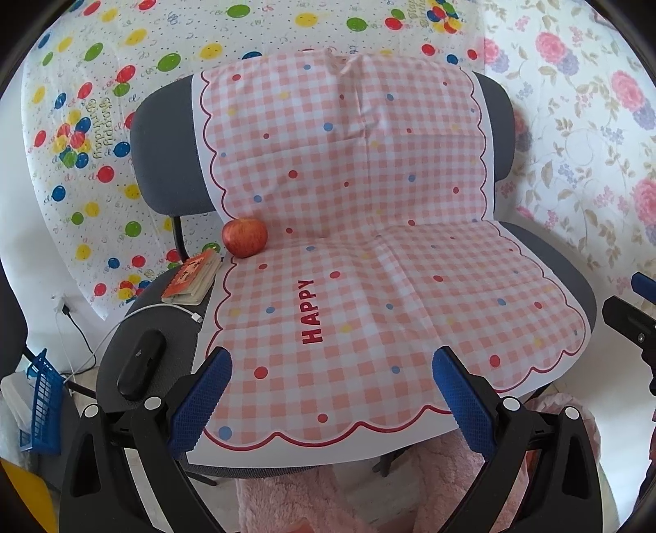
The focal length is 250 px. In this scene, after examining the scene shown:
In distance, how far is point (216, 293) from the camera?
14.08 inches

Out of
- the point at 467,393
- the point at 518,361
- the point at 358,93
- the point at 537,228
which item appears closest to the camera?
the point at 467,393

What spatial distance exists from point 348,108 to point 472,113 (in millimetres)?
273

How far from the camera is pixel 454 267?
1.190ft

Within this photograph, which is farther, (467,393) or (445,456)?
(445,456)

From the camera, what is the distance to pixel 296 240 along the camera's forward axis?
1.555ft

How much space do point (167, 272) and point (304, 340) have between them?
30.9 cm

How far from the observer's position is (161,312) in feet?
1.045

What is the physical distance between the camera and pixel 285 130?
13.82 inches

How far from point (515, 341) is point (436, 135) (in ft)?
1.253

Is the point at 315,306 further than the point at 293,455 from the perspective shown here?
Yes

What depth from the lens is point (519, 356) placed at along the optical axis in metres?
0.232

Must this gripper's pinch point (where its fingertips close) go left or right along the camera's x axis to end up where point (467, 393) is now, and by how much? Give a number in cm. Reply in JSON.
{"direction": "right", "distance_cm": 5.0}

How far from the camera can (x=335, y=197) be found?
43.5 cm

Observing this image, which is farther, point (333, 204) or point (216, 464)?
point (333, 204)

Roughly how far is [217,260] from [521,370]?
478mm

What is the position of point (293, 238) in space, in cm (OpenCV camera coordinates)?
(-7.0, -7.9, 47.7)

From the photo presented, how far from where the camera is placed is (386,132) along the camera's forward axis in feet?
1.234

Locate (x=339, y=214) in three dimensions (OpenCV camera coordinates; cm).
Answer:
(1.6, -12.1, 45.9)

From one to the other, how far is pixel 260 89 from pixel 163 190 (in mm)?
247

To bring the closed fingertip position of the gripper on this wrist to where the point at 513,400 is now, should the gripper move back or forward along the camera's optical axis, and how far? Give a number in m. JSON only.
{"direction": "back", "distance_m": 0.068}

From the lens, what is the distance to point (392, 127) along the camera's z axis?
37.3cm

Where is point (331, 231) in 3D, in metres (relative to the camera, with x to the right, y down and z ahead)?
(0.001, -0.091, 0.474)

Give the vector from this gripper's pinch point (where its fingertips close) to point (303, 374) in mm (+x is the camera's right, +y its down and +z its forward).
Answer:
(-27, 62, 114)

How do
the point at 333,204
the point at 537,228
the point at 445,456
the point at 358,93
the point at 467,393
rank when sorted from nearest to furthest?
the point at 467,393 < the point at 445,456 < the point at 358,93 < the point at 333,204 < the point at 537,228

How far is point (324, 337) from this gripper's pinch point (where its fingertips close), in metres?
0.149

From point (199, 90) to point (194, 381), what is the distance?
0.467 metres
